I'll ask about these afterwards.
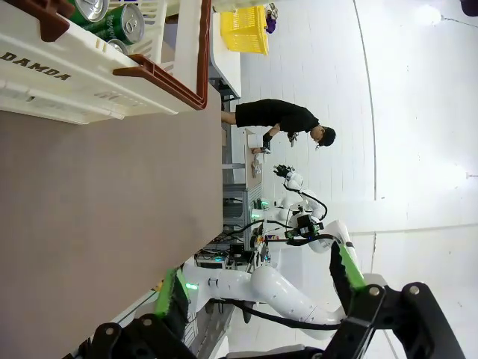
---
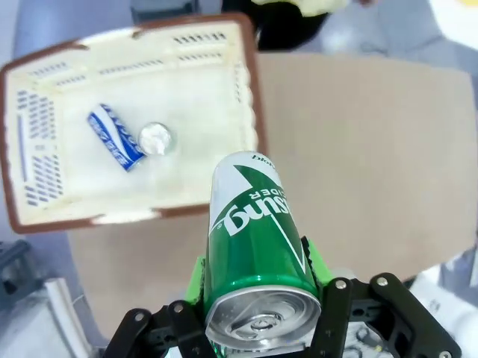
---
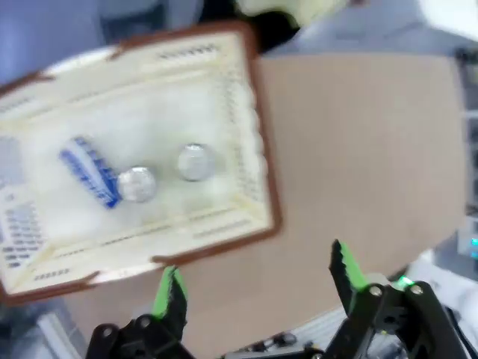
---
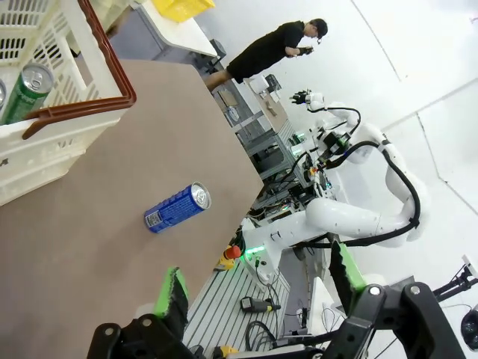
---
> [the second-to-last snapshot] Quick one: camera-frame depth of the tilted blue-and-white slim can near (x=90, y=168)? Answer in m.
0.381m
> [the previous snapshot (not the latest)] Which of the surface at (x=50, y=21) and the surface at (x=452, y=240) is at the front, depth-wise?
the surface at (x=50, y=21)
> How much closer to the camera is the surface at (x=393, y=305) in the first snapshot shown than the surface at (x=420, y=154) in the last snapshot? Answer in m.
3.441m
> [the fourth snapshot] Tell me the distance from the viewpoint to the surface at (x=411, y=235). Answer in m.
0.789m
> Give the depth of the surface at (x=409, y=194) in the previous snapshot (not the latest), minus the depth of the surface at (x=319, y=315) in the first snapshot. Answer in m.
-0.196m
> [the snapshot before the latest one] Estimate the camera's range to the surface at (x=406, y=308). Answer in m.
0.085m
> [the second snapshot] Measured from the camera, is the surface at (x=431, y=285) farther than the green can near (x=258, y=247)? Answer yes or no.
yes
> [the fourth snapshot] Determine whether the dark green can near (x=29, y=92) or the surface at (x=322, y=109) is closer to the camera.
the dark green can near (x=29, y=92)
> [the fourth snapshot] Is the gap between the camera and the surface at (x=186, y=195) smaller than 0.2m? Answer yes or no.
no
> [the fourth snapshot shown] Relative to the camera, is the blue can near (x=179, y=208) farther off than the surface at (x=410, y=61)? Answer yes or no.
no
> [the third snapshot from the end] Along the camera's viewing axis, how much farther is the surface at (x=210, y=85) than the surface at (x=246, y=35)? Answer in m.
0.191m
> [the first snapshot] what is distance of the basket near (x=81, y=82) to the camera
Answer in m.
0.193m
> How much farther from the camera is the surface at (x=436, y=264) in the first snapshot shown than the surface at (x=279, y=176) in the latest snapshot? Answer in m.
0.800m
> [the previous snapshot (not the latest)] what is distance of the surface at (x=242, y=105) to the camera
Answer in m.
0.307m
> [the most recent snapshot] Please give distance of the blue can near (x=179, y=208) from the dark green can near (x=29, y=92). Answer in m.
0.313m
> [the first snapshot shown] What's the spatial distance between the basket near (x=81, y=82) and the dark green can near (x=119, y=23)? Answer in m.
0.101m
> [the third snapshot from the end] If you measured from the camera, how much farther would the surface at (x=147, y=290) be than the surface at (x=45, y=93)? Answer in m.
0.133m
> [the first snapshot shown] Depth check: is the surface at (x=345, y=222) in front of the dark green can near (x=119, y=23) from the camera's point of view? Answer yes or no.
no
